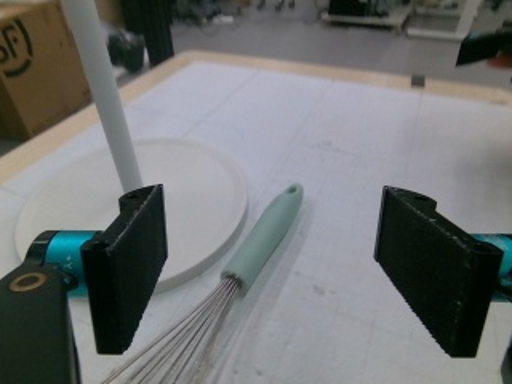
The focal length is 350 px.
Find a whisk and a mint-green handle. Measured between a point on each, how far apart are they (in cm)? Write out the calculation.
Whisk: at (173, 360), depth ≈ 21.7 cm
Mint-green handle: at (274, 221), depth ≈ 27.8 cm
Offset across the image ≈ 10.8 cm
Depth offset = 27.8 - 21.7 = 6.1 cm
Distance = √(offset across the image² + depth offset²) = √(10.8² + 6.1²) = 12.4 cm
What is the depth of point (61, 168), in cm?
38.4
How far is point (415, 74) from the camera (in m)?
2.10
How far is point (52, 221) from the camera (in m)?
0.30
